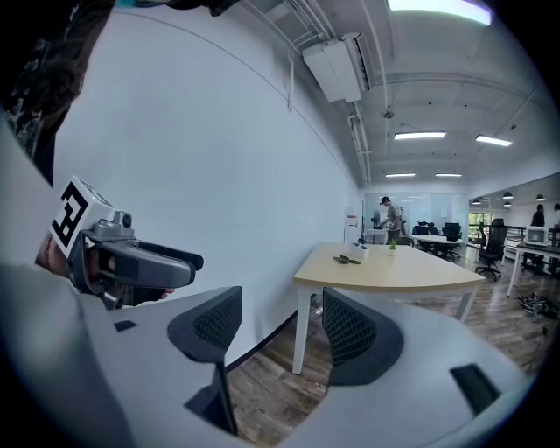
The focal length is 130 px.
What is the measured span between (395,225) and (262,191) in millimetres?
3826

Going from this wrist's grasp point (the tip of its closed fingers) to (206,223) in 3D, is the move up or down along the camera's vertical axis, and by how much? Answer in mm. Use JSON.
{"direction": "up", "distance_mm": 48}

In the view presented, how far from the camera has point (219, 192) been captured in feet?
1.94

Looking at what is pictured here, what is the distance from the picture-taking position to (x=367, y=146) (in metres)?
2.64

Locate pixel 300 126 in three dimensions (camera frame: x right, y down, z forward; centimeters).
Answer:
(22.8, -103.2, 123.0)

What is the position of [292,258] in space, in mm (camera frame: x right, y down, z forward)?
(116, 315, 1120)

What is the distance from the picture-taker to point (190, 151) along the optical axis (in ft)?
1.53

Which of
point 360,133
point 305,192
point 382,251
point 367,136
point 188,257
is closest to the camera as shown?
point 188,257

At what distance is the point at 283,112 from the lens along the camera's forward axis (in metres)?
0.98

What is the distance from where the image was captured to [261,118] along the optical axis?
782 mm

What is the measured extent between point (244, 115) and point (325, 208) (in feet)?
4.88

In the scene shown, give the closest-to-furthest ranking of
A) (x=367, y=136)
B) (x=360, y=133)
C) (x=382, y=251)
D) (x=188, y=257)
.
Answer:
1. (x=188, y=257)
2. (x=382, y=251)
3. (x=360, y=133)
4. (x=367, y=136)

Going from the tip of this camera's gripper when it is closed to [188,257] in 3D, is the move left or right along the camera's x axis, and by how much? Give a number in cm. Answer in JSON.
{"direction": "left", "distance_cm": 12.6}

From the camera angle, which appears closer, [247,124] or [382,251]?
[247,124]

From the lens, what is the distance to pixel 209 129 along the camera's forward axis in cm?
52.1

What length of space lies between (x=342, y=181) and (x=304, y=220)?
82.99 inches

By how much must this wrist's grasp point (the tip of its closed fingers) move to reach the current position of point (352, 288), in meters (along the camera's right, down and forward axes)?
(0.301, 0.214, 0.355)

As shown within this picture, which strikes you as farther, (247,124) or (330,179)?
(330,179)

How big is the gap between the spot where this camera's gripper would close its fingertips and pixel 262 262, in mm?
758

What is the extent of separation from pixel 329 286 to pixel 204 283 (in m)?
0.55

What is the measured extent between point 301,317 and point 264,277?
358 millimetres

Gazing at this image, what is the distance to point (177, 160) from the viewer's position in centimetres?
42.8

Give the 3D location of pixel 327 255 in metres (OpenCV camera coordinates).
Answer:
(0.348, 0.242, 0.904)

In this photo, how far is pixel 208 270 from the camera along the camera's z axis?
1.802ft

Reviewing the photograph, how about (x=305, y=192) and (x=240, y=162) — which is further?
(x=305, y=192)

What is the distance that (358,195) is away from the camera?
16.287 feet

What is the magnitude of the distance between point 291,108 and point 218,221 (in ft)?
4.32
